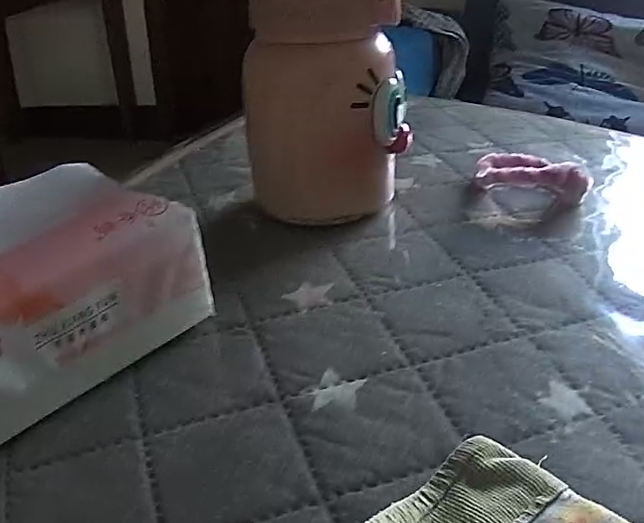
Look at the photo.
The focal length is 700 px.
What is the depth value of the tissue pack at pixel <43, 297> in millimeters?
234 mm.

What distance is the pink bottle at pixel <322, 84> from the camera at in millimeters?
338 mm.

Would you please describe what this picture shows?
A pink bottle, a tissue pack and a pink band-like item rest on a grey, star-patterned quilted table covering, with a piece of greenish fabric at the bottom edge.

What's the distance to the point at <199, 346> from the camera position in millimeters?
286 mm.

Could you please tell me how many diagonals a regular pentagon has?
A regular pentagon has five diagonals.

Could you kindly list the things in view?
A pink bottle, a tissue pack, a pink band-like item, a greenish piece of fabric, a grey quilted table covering and some patterned fabric in the background.

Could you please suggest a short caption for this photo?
Everyday items on a quilted tabletop

